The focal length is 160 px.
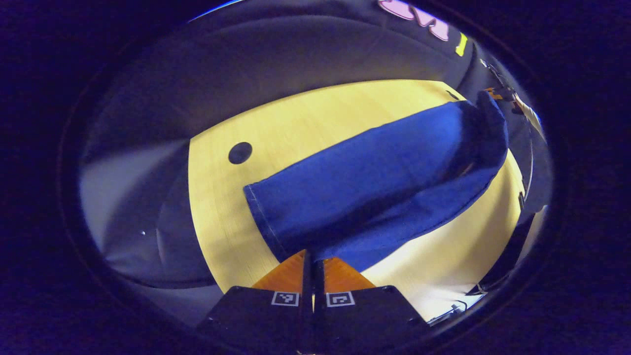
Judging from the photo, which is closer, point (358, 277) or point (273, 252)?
point (358, 277)

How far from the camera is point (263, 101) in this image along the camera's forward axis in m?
0.329

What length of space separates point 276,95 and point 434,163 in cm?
40.5

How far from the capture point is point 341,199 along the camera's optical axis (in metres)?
0.244

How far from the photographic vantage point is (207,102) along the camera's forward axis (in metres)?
0.227

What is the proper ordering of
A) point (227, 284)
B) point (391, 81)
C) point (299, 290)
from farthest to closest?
point (391, 81), point (227, 284), point (299, 290)

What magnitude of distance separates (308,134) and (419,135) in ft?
0.835

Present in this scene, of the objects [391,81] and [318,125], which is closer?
[318,125]

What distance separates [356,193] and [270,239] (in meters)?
0.160

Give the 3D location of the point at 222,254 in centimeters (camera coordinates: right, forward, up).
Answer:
(-15.7, 20.7, -14.4)

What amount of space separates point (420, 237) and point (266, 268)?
0.255 m

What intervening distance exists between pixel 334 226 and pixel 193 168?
33.4 cm

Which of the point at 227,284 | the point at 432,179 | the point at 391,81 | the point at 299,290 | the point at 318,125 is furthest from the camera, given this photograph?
the point at 391,81

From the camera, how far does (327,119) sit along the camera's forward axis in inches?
13.29

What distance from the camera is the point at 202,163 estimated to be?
0.293 metres

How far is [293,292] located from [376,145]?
296 millimetres

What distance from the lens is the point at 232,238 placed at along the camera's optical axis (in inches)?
8.74

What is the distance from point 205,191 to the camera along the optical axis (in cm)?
26.3

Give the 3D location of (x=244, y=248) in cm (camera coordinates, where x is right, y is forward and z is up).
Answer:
(-11.2, 21.6, -12.5)

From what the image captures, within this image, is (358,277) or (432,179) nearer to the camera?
(358,277)

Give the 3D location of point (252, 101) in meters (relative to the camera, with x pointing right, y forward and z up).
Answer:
(-0.147, 0.309, 0.210)

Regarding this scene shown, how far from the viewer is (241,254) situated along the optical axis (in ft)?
0.693

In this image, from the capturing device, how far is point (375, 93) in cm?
38.5
